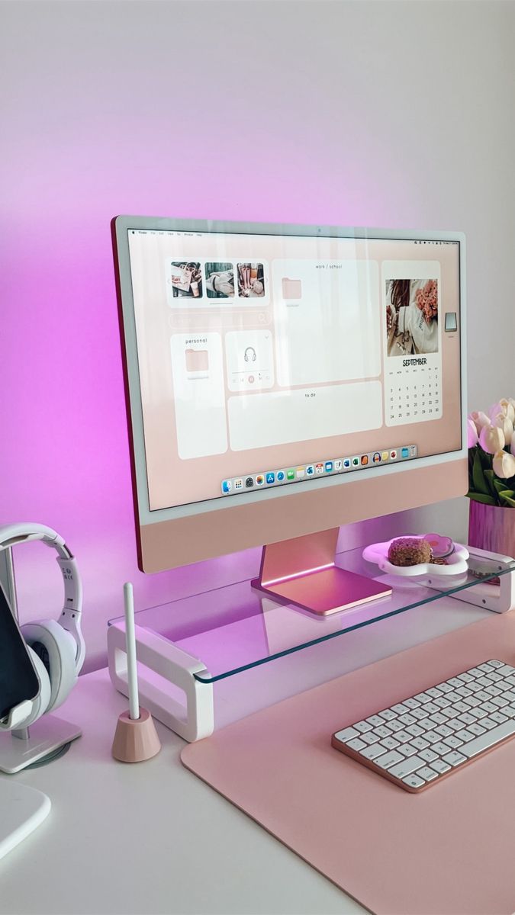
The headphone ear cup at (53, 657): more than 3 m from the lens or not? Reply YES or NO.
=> NO
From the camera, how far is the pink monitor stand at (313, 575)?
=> 1.52 m
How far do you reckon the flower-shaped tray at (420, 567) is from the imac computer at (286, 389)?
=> 0.32 m
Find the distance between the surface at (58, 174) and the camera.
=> 1.38 m
